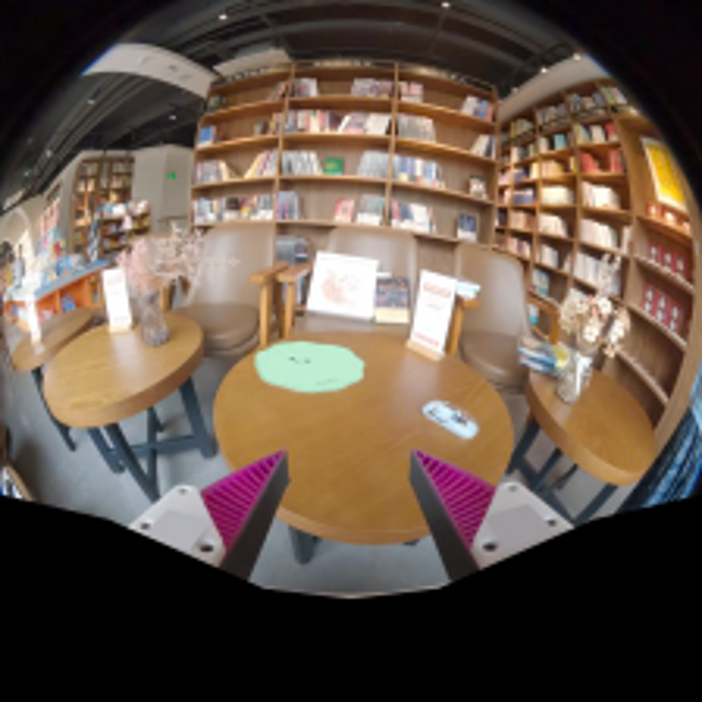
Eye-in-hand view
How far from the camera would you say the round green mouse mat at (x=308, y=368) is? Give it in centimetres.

In this image, the depth of the round green mouse mat at (x=308, y=368) is roughly 61.2 cm.

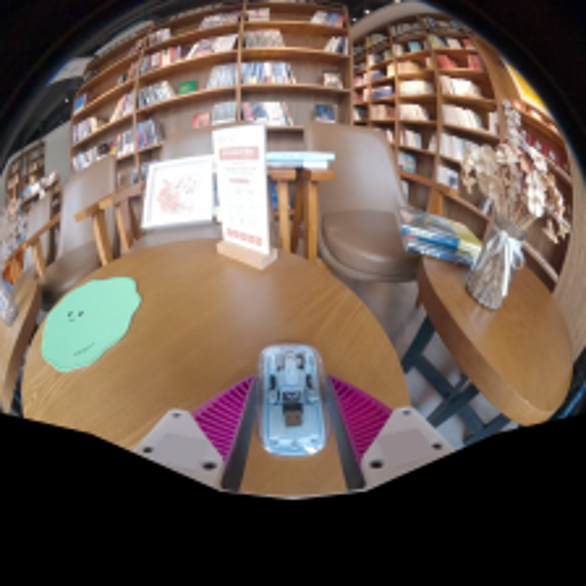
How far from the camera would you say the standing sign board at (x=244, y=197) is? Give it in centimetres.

In this image, the depth of the standing sign board at (x=244, y=197) is roughly 31.6 cm.

